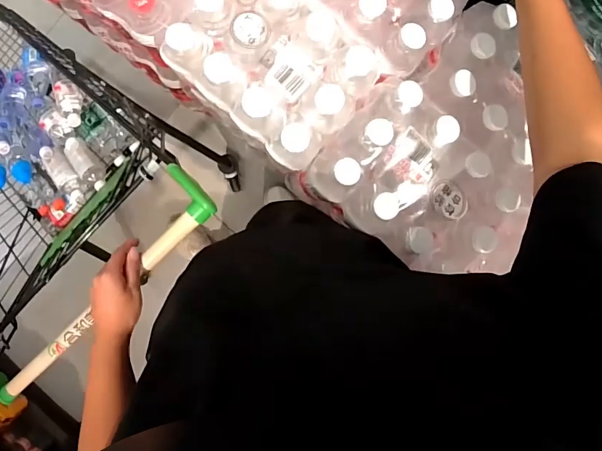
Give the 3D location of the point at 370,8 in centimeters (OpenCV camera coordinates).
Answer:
(9.4, -24.9, 47.9)

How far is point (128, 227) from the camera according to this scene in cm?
144.2

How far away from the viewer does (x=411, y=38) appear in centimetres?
47.3

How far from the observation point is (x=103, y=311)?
54.2 cm

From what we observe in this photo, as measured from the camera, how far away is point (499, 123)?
0.506 m

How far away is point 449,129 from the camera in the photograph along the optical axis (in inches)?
19.75

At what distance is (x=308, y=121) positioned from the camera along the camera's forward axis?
19.02 inches

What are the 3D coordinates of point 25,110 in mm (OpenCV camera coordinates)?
(-665, -278, 916)

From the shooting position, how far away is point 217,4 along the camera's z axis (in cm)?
47.8

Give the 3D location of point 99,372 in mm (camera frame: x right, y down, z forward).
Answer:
(-244, 194, 503)

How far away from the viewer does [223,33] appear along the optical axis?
531 mm

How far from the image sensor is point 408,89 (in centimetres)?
49.5
